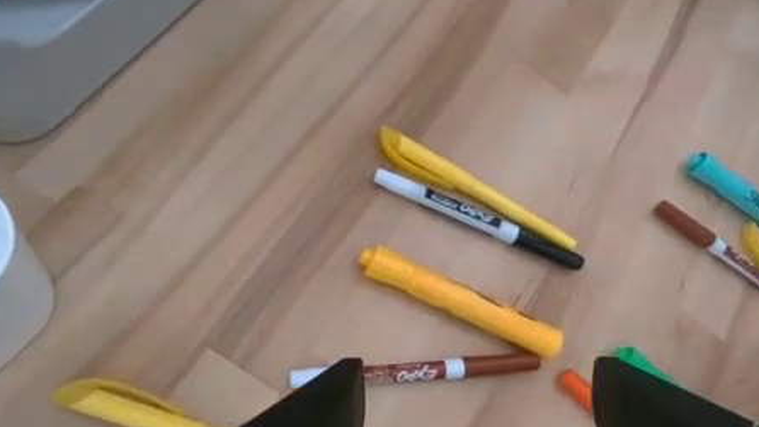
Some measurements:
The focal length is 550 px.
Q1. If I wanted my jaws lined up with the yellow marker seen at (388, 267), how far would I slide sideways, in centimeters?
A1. I'd say 3.4 centimeters left.

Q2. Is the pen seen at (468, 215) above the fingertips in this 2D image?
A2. Yes.

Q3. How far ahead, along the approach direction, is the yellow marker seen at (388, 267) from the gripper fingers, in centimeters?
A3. 18.0 centimeters in the pointing direction.

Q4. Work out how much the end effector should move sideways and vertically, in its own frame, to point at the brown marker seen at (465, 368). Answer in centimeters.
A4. Go 0.6 centimeters right and 8.4 centimeters down.

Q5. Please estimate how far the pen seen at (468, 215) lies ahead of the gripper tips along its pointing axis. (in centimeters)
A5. Around 21.9 centimeters to go.

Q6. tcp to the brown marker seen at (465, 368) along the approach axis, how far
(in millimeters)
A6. 167 millimeters along the approach axis.

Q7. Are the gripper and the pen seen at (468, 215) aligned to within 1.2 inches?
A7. yes

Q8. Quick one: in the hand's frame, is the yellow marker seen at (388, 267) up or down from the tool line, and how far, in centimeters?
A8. Move 3.2 centimeters down.

